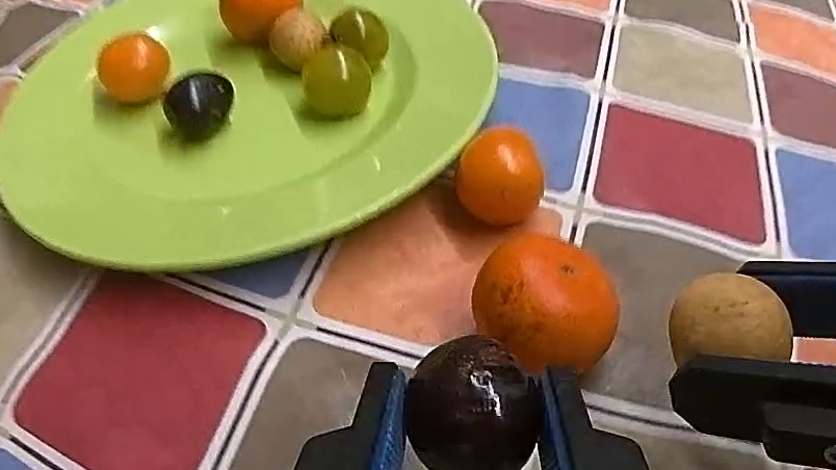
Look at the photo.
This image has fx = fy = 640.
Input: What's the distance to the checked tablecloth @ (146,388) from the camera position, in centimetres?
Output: roughly 17 centimetres
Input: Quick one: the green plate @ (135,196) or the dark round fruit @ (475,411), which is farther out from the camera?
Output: the green plate
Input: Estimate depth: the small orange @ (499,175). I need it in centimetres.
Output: roughly 20 centimetres
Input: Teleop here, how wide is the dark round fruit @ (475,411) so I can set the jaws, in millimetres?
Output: roughly 28 millimetres
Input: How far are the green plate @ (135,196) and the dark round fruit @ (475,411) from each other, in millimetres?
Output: roughly 165 millimetres
